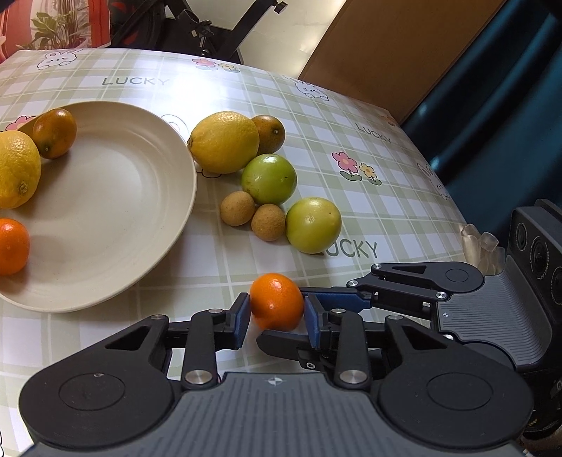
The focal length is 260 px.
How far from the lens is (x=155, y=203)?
18.1cm

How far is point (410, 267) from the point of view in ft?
0.570

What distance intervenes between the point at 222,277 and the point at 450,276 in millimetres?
161

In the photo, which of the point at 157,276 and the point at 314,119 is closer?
the point at 157,276

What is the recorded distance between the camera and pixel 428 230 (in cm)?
33.7

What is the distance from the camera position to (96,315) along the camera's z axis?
0.131m

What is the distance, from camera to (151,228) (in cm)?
16.9

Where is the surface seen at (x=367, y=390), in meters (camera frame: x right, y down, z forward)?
(0.023, 0.038, 0.055)

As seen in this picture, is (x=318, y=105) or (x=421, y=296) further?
(x=318, y=105)

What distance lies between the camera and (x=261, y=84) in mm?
369

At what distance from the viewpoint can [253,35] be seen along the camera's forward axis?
952mm

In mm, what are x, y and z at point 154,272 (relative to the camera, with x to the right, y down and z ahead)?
(-82, 23, 163)

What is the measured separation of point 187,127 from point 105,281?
0.181 m

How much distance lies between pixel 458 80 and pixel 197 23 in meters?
0.773

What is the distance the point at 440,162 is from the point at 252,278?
62.1 centimetres

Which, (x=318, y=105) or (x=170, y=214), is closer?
(x=170, y=214)

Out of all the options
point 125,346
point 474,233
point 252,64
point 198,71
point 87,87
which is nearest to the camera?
point 125,346

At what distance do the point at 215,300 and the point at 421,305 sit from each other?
0.135 m

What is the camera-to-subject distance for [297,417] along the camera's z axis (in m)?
0.045

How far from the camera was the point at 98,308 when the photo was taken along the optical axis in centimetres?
13.3

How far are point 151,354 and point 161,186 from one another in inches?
5.94

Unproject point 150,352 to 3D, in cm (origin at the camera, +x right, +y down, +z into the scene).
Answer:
(-3.8, 3.5, 6.8)

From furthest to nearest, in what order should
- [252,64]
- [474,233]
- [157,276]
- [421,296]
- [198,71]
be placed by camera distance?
[252,64] > [474,233] > [198,71] > [157,276] > [421,296]
